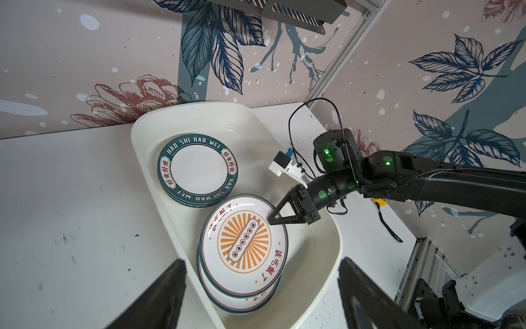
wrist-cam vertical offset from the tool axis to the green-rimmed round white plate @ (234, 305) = Down 27 cm
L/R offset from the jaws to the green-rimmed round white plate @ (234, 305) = Left 5 cm
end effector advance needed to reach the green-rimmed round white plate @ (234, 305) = 12 cm
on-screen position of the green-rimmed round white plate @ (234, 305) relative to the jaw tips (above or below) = Below
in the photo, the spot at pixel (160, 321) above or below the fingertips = Below
